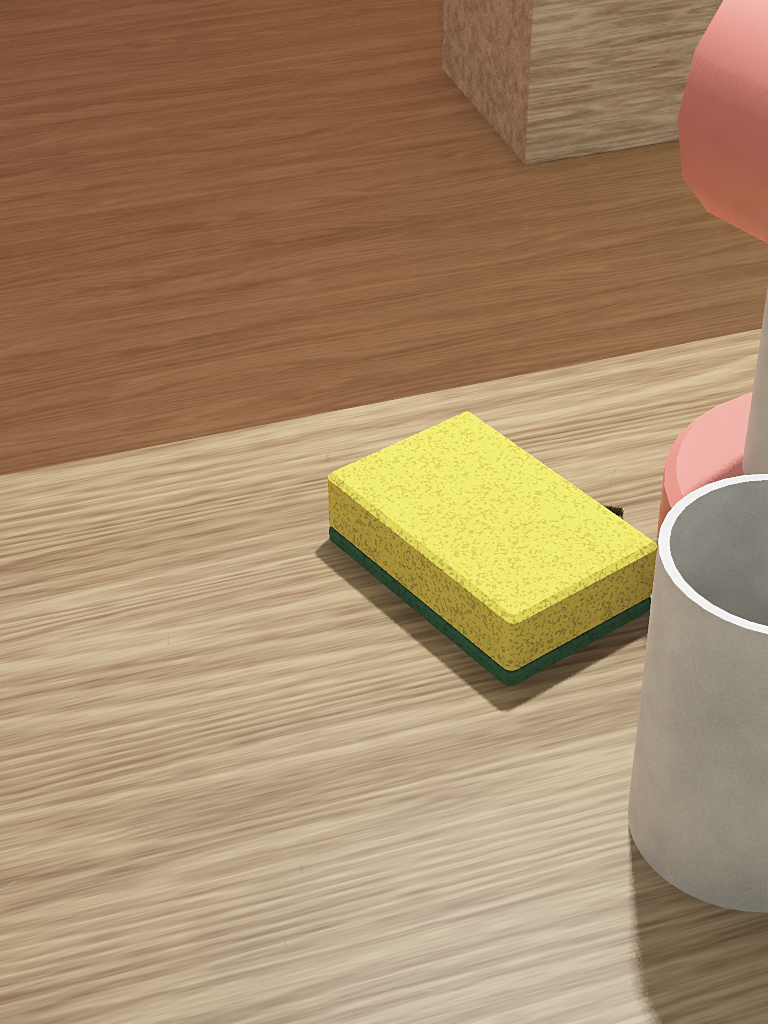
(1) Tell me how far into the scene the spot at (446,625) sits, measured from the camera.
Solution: 64cm
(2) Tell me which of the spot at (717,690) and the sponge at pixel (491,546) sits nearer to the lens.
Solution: the spot at (717,690)
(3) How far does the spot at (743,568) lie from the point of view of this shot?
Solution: 56cm
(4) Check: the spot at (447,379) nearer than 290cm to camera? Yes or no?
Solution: yes
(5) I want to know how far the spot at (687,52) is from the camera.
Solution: 261cm
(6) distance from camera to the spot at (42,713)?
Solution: 62cm
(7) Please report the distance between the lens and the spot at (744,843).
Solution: 53cm
